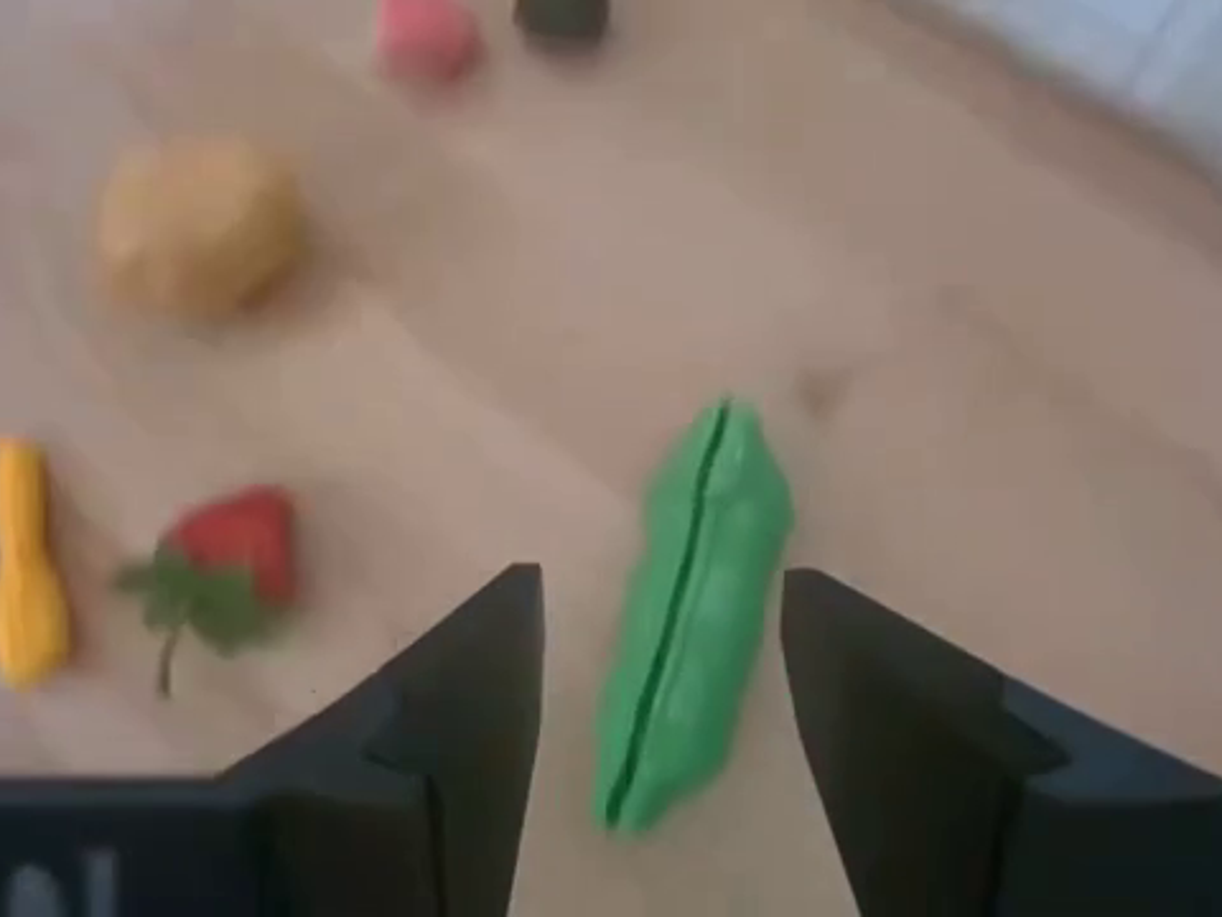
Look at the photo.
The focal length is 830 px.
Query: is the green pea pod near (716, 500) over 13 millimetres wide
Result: Yes.
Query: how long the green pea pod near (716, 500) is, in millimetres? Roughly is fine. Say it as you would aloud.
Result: Ninety-five millimetres.
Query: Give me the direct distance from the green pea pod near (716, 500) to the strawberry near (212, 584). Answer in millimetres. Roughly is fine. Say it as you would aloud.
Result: One hundred twenty-four millimetres.
